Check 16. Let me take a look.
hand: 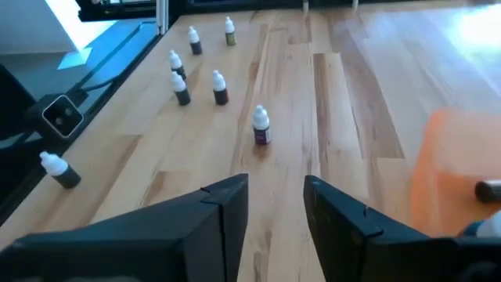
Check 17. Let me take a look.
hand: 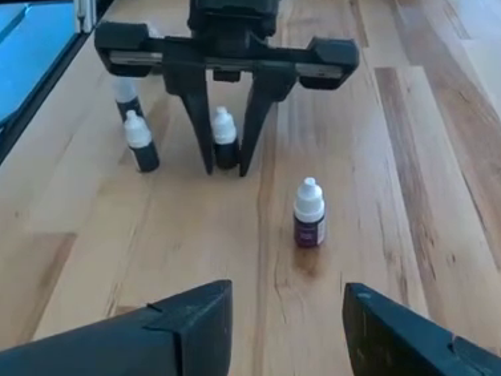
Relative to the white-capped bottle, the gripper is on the right.
